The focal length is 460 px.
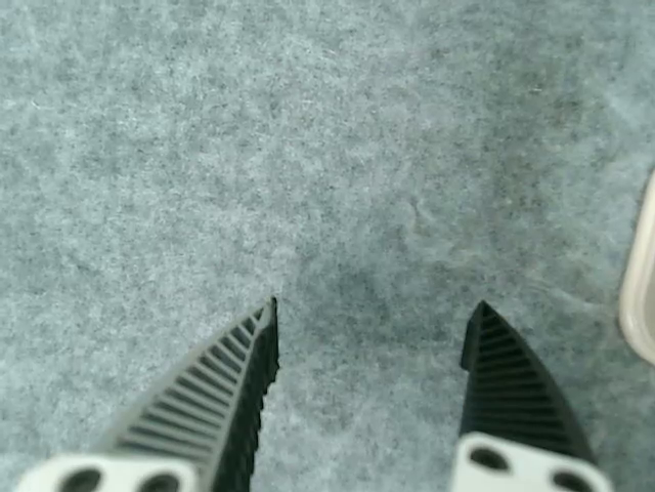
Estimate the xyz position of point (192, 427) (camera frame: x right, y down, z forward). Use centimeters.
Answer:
(-2.5, 3.3, 8.7)

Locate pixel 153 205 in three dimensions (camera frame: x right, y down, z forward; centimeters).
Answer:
(-5.6, -1.4, 14.9)

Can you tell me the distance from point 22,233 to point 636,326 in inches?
7.67

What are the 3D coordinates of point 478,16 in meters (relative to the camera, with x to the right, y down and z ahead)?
(0.048, -0.074, 0.147)

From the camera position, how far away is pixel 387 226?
0.480 ft

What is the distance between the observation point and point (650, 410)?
14.3 cm

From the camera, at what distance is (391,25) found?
0.485 feet

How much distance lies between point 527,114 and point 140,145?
123mm

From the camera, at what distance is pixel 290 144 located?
14.8 cm

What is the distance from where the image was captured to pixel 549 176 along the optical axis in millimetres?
145

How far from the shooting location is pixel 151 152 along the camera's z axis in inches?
5.88

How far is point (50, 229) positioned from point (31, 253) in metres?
0.01

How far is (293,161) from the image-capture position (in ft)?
0.48

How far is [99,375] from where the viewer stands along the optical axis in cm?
15.0

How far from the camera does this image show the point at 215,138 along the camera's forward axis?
14.9 centimetres

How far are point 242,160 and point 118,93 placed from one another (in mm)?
46

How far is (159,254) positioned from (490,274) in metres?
0.11
